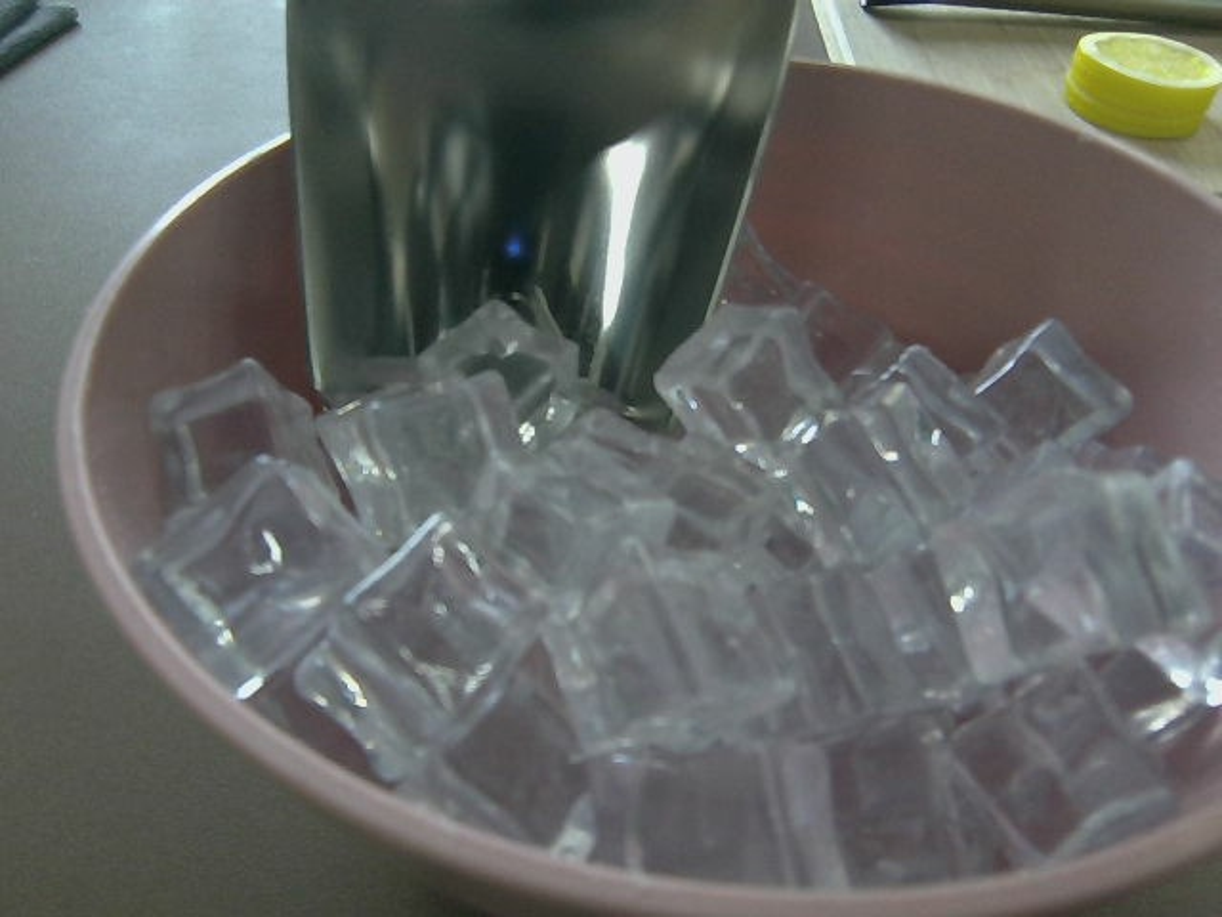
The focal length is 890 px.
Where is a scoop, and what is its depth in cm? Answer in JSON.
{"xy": [548, 157], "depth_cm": 17.8}
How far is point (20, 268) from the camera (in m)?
0.30
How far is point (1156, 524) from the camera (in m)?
0.15
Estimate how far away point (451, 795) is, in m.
0.12
